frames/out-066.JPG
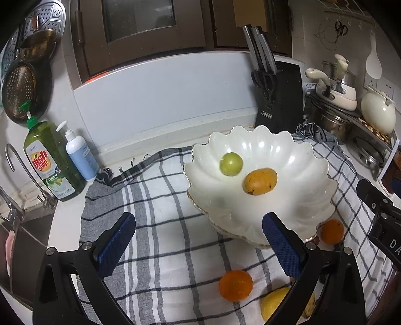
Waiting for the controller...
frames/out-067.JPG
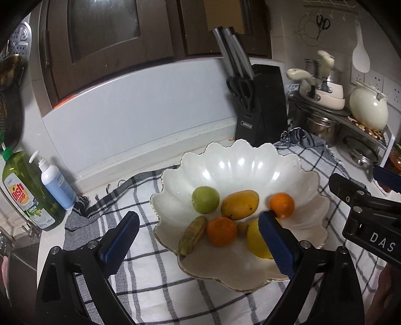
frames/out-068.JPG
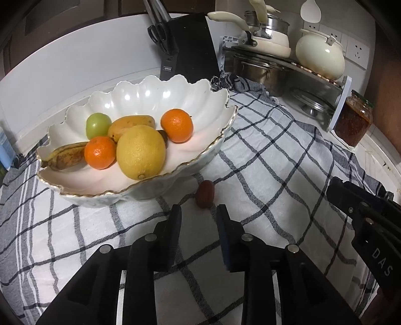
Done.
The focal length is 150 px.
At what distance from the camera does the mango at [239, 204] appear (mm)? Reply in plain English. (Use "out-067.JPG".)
234 millimeters, roughly.
